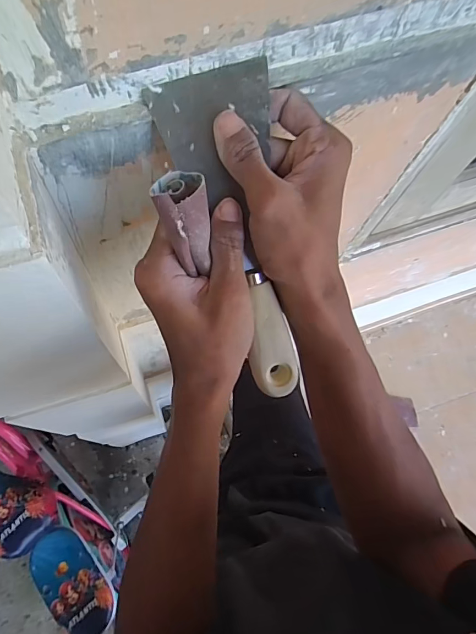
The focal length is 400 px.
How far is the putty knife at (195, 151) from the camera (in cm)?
24.9
